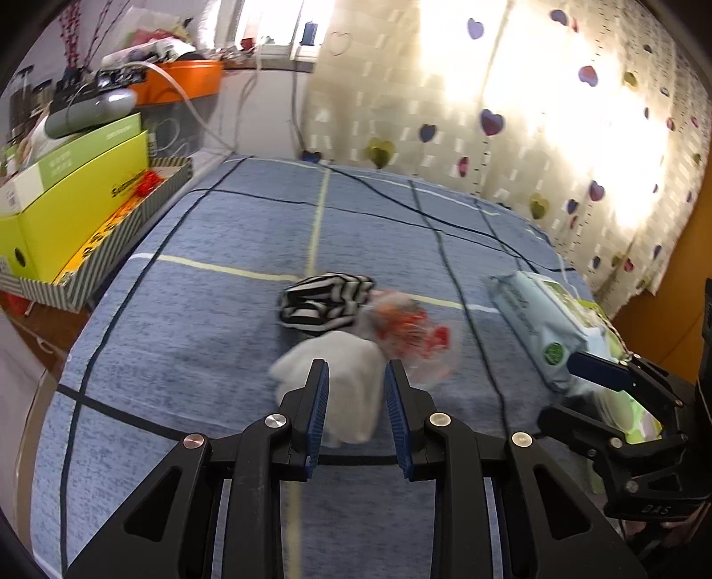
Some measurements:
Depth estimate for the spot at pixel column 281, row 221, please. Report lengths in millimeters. Somewhere near 315 mm.
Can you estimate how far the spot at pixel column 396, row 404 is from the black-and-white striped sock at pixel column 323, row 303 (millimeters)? I get 108 mm.
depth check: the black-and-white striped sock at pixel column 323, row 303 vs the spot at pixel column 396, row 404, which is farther Farther: the black-and-white striped sock at pixel column 323, row 303
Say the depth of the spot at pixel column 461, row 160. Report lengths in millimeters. The camera is 525 mm from the spot at pixel column 461, row 160.
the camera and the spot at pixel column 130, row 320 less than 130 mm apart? No.
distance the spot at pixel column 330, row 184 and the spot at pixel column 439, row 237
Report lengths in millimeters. Around 201 mm, point to point.
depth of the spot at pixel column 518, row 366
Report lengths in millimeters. 240 mm from the camera.
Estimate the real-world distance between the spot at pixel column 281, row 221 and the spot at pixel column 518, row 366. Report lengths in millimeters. Around 314 mm.
